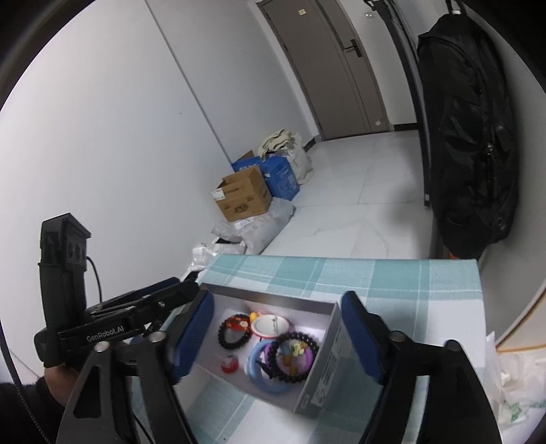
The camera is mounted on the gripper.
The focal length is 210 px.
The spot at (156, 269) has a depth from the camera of 93.5 cm.
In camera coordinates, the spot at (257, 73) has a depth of 147.9 cm.
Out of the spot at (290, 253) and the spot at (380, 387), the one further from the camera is the spot at (290, 253).
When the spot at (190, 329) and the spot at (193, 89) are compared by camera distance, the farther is the spot at (193, 89).
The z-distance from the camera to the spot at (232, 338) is 24.1 cm.
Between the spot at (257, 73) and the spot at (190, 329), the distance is 206.8 cm.
